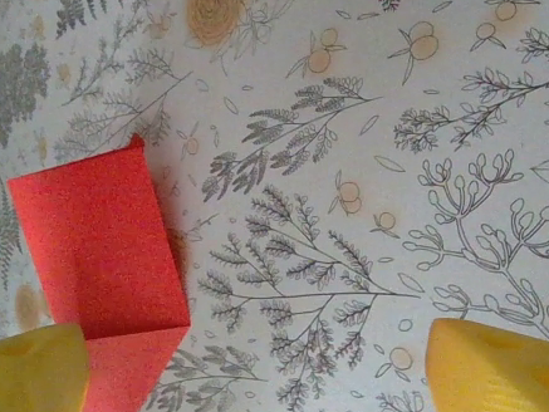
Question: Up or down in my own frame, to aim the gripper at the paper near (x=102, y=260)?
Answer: Down.

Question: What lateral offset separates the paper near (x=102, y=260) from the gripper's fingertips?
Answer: Left by 83 mm.

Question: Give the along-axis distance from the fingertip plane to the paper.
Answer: ~156 mm.

